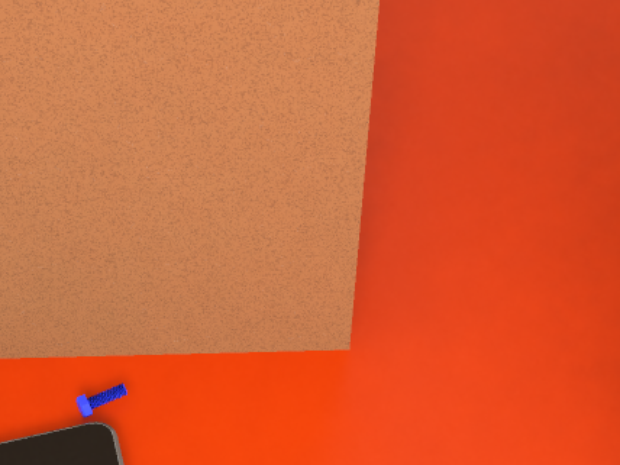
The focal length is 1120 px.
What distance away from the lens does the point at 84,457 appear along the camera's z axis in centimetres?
47.6

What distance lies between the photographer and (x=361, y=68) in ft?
1.349

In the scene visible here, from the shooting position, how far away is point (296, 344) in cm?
52.6

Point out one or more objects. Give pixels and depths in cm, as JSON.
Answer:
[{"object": "bolt", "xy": [99, 400], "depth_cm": 50.0}]

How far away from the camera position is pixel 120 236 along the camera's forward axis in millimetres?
467

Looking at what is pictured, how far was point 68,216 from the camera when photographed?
45.7 centimetres

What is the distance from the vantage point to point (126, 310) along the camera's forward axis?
50.2cm

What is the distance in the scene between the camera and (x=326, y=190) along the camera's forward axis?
1.491 ft

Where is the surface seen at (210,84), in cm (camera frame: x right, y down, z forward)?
(-3.6, -5.4, 41.3)

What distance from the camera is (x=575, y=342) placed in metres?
0.538

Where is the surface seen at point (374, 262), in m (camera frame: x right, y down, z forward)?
(0.033, 0.015, 0.570)
